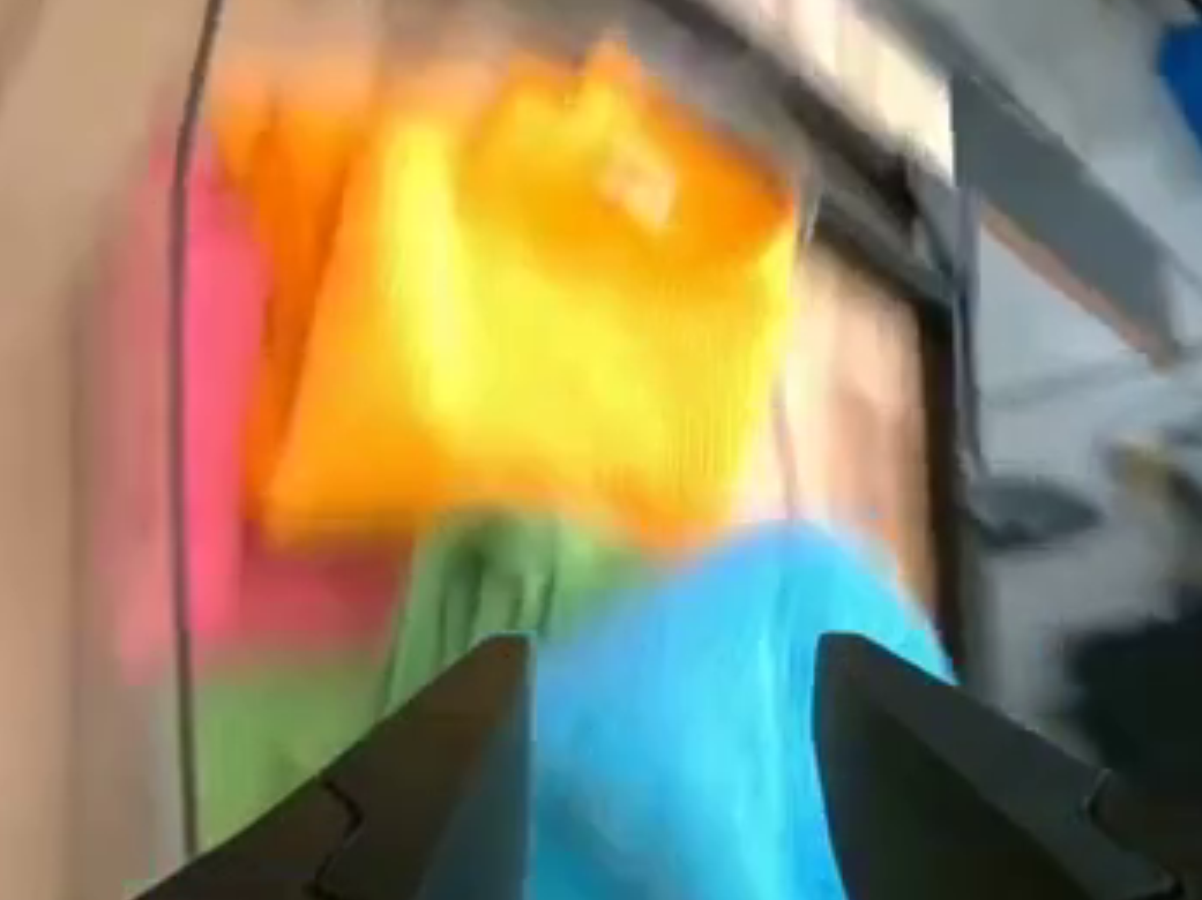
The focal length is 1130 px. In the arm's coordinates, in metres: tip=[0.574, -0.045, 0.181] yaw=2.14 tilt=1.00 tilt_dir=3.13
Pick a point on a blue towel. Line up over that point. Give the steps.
Blue towel: pixel (694, 790)
Where the gripper would land: (61, 842)
Offset right in the image ~ 0.057 m
Offset up in the image ~ 0.002 m
Image right, in the arm's axes = (cos(yaw), sin(yaw)) = (cos(2.14), sin(2.14)) = (-0.539, 0.842)
Image up, in the arm's axes = (-sin(yaw), cos(yaw)) = (-0.842, -0.539)
Move = offset right * image right + offset up * image up = 0.057 * (-0.539, 0.842) + 0.002 * (-0.842, -0.539) = (-0.032, 0.047) m
Target = tip + move = (0.574, -0.045) + (-0.032, 0.047) = (0.542, 0.002) m
Length of the move = sqrt((-0.032)**2 + 0.047**2) = 0.057 m
Already lined up (within 0.02 m)? 0.057 >= 0.02, so no
